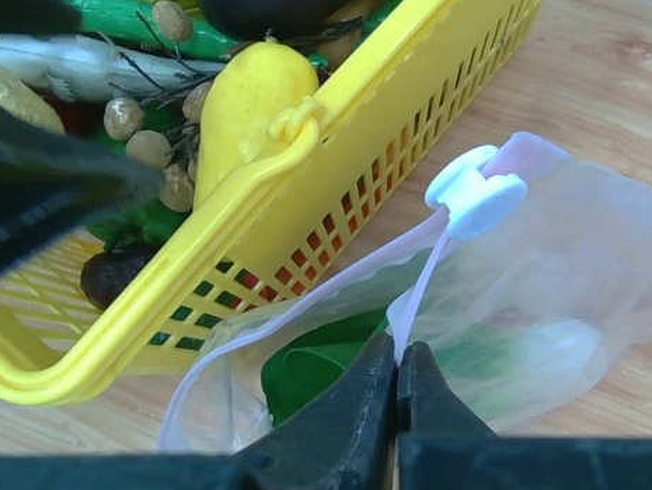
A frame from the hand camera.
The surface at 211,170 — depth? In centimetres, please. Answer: Roughly 31.9 cm from the viewpoint.
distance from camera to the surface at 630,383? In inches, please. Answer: It's roughly 16.3 in from the lens.
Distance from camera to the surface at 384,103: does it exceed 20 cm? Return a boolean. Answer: True
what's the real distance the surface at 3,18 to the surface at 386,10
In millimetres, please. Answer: Roughly 219 mm in a straight line.
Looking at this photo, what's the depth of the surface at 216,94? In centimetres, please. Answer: I'd say 32.5 cm.
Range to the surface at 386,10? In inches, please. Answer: Depth: 15.7 in.
